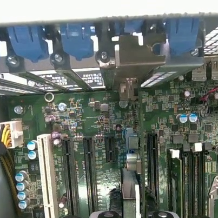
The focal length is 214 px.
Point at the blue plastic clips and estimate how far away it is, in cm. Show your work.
Position in the image: (29, 41)
Edge pixels: (12, 47), (43, 38)
Apparent size = sqrt((43 - 12)^2 + (47 - 38)^2) = 32 px
Actual size ≈ 1.2 cm
Distance = focal length * actual size / apparent size = 214 * 1.2 / 32 = 8.0 cm
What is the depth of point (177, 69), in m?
0.11
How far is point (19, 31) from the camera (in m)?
0.08
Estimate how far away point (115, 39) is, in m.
0.09
